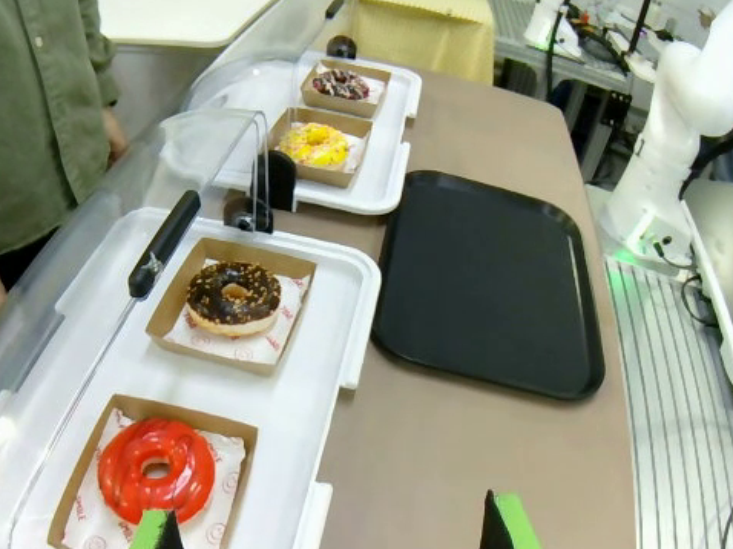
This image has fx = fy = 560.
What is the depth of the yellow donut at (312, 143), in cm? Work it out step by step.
Physical span ≈ 9.3 cm
Opposite edges: (278, 144), (347, 144)
Span in pixels = 347 - 278 = 69 px
Depth = focal length * physical span / span in pixels = 560 * 9.3 / 69 = 75.5 cm
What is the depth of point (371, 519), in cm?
43.8
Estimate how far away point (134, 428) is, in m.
0.432
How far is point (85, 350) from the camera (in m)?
0.295
